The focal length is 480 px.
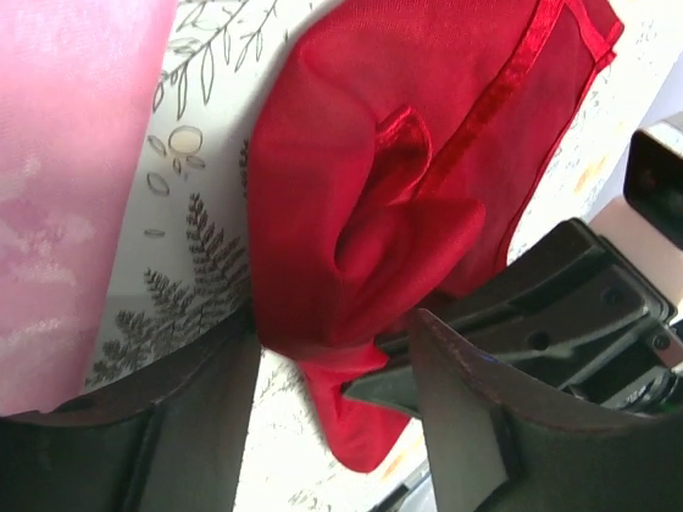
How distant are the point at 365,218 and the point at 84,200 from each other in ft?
0.243

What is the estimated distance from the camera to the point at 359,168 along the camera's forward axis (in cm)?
12.0

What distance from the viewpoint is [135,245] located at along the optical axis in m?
0.107

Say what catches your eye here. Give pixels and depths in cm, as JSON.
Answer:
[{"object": "napkin", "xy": [420, 146], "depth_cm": 14.7}]

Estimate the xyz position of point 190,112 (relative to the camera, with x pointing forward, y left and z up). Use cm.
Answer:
(10.0, 3.1, 3.0)

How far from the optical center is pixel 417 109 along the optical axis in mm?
149

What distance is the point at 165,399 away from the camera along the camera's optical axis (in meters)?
0.077

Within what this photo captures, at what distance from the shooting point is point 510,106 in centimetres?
19.8

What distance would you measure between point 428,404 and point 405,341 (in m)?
0.076

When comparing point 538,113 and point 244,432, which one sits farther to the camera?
point 538,113

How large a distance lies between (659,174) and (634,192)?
19 millimetres

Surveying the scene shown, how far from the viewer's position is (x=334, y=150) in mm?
115

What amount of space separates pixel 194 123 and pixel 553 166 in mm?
281

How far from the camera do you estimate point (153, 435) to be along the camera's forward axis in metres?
0.068

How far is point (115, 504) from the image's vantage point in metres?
0.060

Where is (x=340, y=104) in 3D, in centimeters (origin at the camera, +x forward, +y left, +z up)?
(11.8, 0.0, 3.7)

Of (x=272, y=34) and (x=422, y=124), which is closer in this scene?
(x=272, y=34)

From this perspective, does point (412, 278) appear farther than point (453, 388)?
Yes
